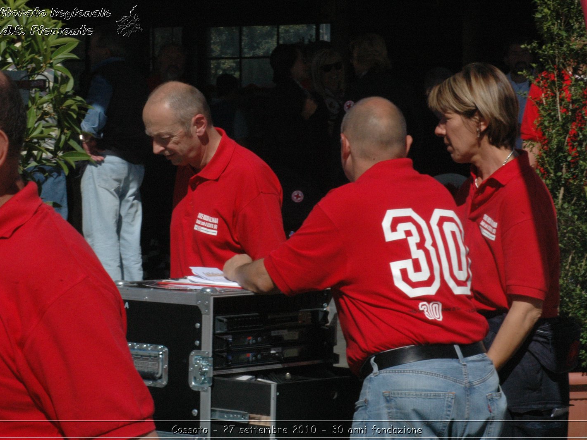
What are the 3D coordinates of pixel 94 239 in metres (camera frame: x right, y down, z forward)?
(-1.52, 0.15, 11.50)

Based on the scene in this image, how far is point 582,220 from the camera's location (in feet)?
27.2

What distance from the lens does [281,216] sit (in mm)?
6664

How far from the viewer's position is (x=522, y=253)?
5.14 meters

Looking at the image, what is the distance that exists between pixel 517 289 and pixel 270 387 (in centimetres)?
91

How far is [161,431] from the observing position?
5.47m

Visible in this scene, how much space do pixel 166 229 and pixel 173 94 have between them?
312 inches

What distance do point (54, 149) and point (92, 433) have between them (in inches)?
179

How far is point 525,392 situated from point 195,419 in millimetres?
1186

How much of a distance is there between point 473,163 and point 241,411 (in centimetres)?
135

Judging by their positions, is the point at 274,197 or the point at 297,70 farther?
the point at 297,70

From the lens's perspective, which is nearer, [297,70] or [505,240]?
[505,240]

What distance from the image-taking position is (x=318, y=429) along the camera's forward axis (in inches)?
217

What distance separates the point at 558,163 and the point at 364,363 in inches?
148

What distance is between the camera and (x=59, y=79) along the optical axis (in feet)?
23.5

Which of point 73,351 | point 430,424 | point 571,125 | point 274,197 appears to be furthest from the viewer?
point 571,125

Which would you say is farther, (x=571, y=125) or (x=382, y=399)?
(x=571, y=125)

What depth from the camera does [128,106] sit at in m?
11.4

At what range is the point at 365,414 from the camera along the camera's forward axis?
4765 mm

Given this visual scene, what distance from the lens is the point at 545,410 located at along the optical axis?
5400 millimetres

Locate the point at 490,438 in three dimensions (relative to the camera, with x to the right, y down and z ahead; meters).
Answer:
(0.64, 0.70, 4.84)

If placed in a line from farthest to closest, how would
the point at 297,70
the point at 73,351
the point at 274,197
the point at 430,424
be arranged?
the point at 297,70 > the point at 274,197 > the point at 430,424 > the point at 73,351

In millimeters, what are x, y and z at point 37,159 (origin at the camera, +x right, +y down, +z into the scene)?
(-1162, -277, 6823)
